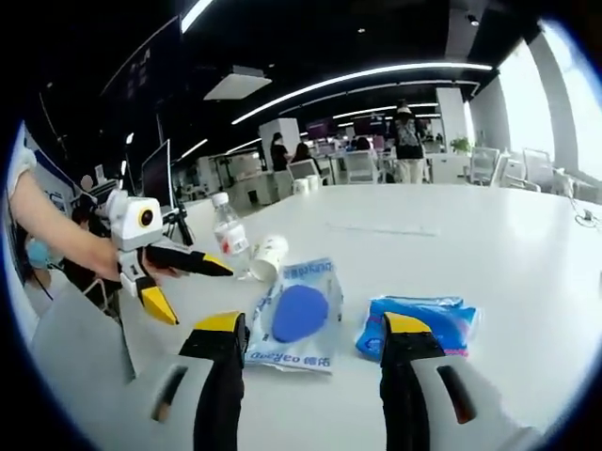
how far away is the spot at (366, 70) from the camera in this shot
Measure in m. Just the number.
2.890
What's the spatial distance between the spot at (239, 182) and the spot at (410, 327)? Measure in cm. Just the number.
543.5
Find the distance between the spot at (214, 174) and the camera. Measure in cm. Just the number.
504.1
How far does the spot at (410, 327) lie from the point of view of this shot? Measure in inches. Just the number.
3.3
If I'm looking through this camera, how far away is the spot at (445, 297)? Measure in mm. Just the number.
227
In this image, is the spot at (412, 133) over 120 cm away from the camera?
yes
